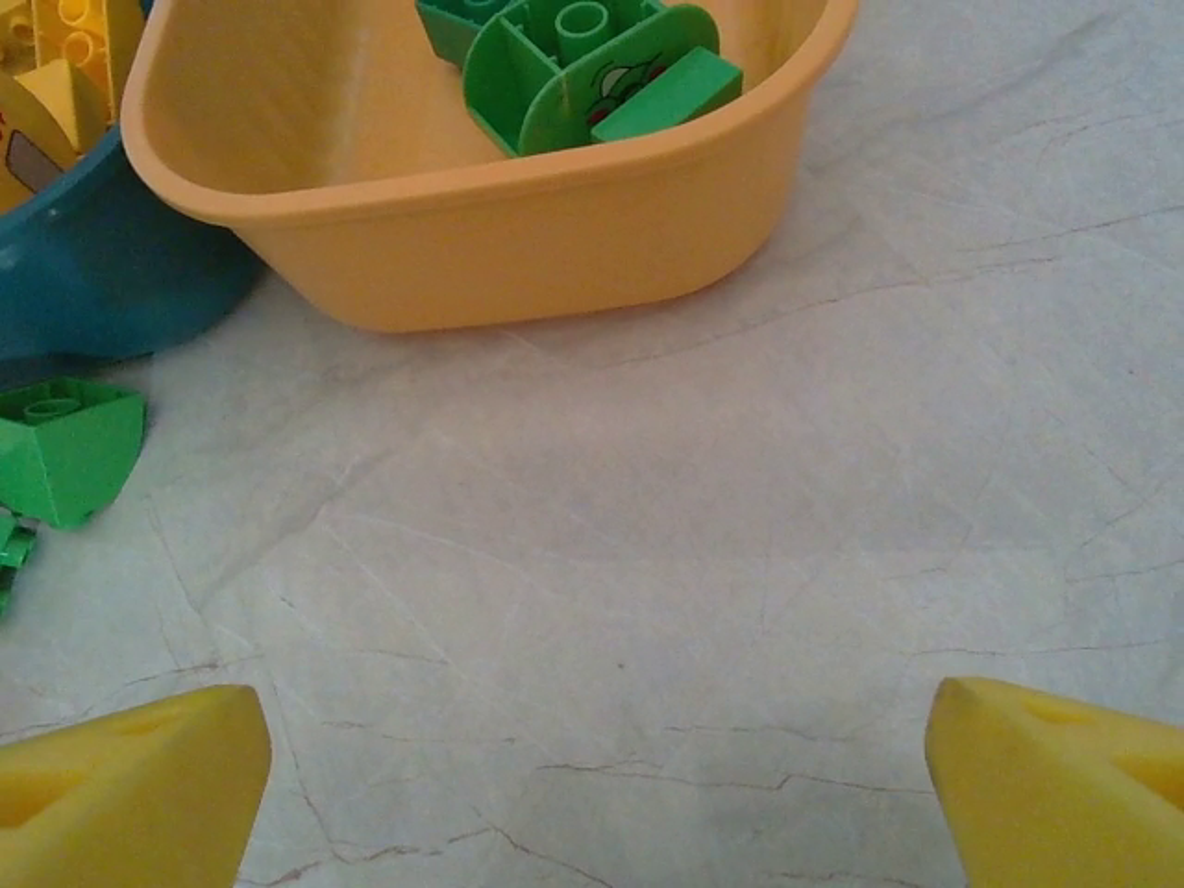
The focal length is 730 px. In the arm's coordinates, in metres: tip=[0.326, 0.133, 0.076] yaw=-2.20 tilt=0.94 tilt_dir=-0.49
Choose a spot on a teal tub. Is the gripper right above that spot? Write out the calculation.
Teal tub: at (93, 278)
Going straight down, the gripper lands at: (657, 755)
Offset right in the image ≈ -0.134 m
Offset up in the image ≈ 0.113 m
Image right, in the arm's axes = (cos(yaw), sin(yaw)) = (cos(-2.20), sin(-2.20)) = (-0.589, -0.808)
Image up, in the arm's axes = (-sin(yaw), cos(yaw)) = (0.808, -0.589)
Move = offset right × image right + offset up × image up = -0.134 × (-0.589, -0.808) + 0.113 × (0.808, -0.589) = (0.170, 0.042) m
Goal = tip + move = (0.326, 0.133) + (0.170, 0.042) = (0.496, 0.175) m
Length of the move = √(0.170² + 0.042²) = 0.175 m
Lined up (within 0.02 m)? 0.175 ≥ 0.02, so no
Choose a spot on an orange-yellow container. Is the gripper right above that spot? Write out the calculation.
Orange-yellow container: at (481, 241)
Going straight down, the gripper lands at: (657, 755)
Offset right in the image ≈ -0.025 m
Offset up in the image ≈ 0.098 m
Image right, in the arm's axes = (cos(yaw), sin(yaw)) = (cos(-2.20), sin(-2.20)) = (-0.589, -0.808)
Image up, in the arm's axes = (-sin(yaw), cos(yaw)) = (0.808, -0.589)
Move = offset right × image right + offset up × image up = -0.025 × (-0.589, -0.808) + 0.098 × (0.808, -0.589) = (0.094, -0.038) m
Goal = tip + move = (0.326, 0.133) + (0.094, -0.038) = (0.420, 0.095) m
Length of the move = √(0.094² + (-0.038)²) = 0.101 m
Lined up (within 0.02 m)? 0.101 ≥ 0.02, so no
